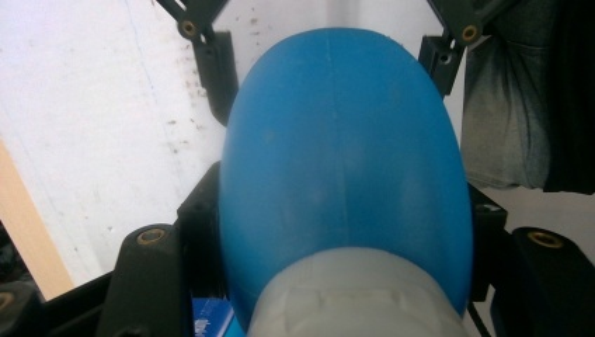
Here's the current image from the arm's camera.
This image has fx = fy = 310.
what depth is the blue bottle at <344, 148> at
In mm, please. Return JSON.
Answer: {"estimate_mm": 70}
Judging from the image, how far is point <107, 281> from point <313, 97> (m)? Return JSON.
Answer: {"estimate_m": 0.064}
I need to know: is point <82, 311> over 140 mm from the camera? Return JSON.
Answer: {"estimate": false}
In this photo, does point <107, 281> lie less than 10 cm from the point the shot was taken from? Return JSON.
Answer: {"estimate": true}
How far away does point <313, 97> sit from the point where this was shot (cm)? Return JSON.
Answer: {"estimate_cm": 7.4}
